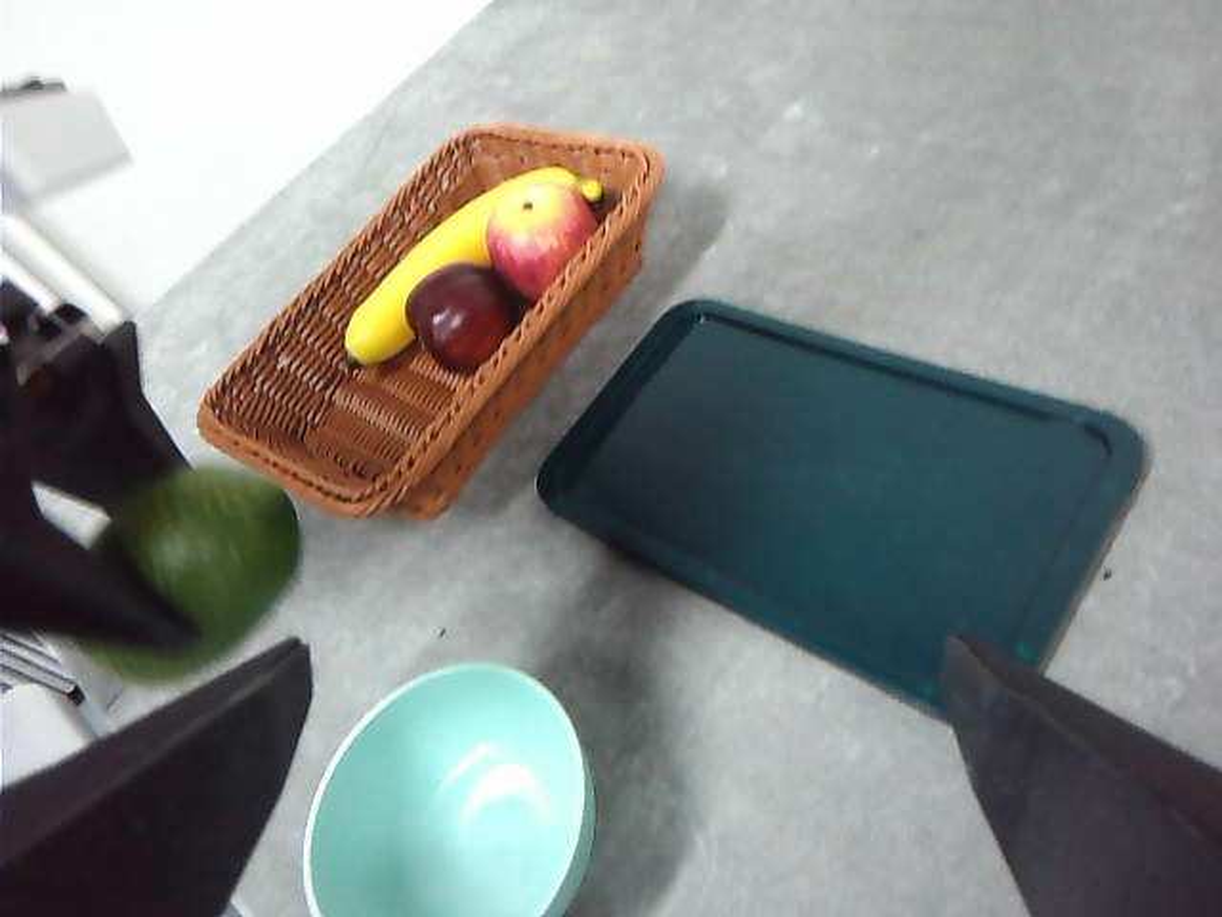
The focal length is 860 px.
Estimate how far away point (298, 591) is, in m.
0.50
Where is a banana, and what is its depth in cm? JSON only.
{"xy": [379, 333], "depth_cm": 54.5}
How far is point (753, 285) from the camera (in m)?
0.53
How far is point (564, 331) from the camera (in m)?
0.52
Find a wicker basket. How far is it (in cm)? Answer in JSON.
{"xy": [388, 438], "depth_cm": 53.8}
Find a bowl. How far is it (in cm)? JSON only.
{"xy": [451, 810], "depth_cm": 39.0}
